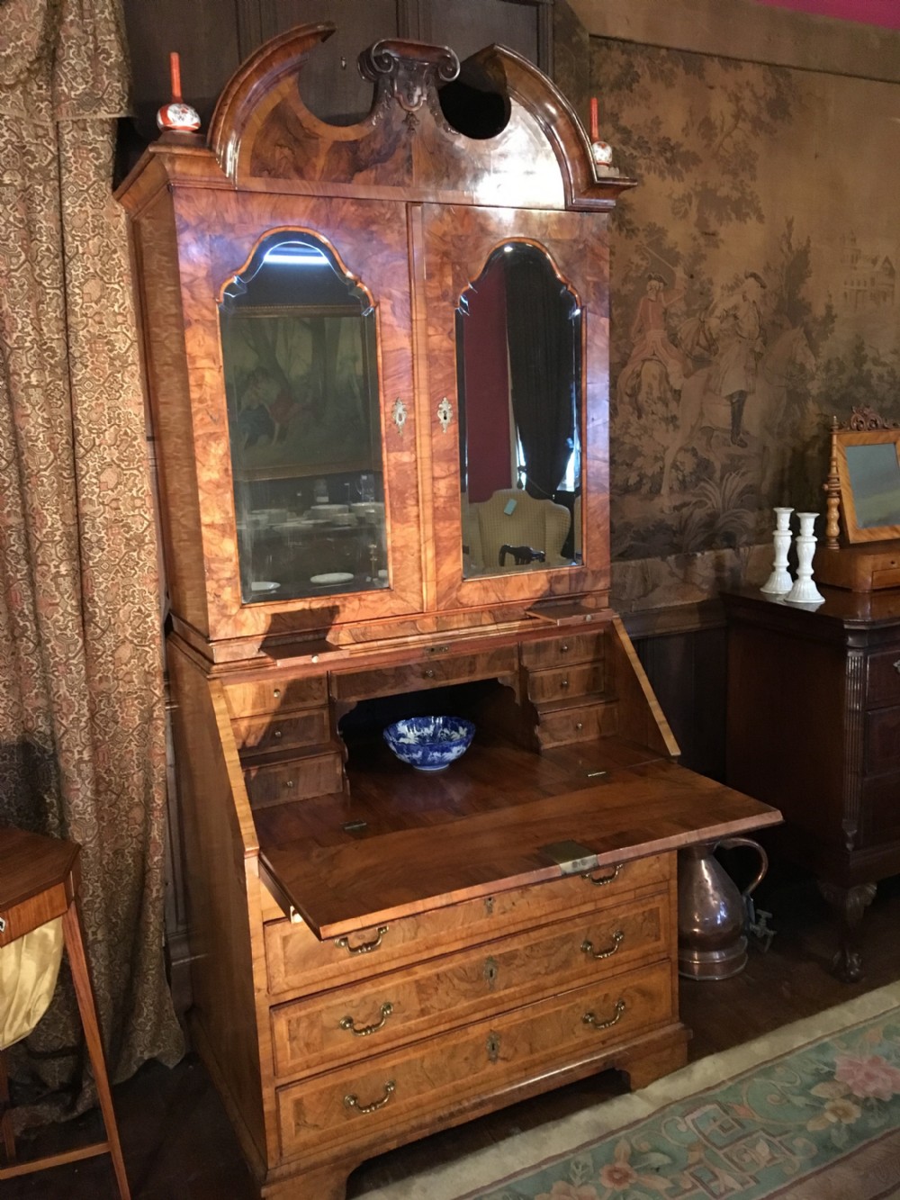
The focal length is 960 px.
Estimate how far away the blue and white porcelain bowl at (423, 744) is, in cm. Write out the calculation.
Endpoints: (383, 733), (475, 733)
Actual size ≈ 20.0 cm
Apparent size = 475 - 383 = 92 px
Depth = focal length × actual size / apparent size = 960 × 20.0 / 92 = 208.7 cm
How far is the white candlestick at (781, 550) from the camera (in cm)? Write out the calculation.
Endpoints: (790, 507), (775, 596)
Actual size ≈ 24.5 cm
Apparent size = √((790 - 775)² + (596 - 507)²) = 90 px
Depth = focal length × actual size / apparent size = 960 × 24.5 / 90 = 261.3 cm
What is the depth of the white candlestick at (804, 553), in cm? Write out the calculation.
Endpoints: (805, 512), (804, 605)
Actual size ≈ 24.6 cm
Apparent size = √((805 - 804)² + (605 - 512)²) = 93 px
Depth = focal length × actual size / apparent size = 960 × 24.6 / 93 = 253.9 cm
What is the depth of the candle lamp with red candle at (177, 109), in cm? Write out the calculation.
Endpoints: (177, 52), (176, 133)
Actual size ≈ 13.7 cm
Apparent size = √((177 - 176)² + (133 - 52)²) = 81 px
Depth = focal length × actual size / apparent size = 960 × 13.7 / 81 = 162.4 cm
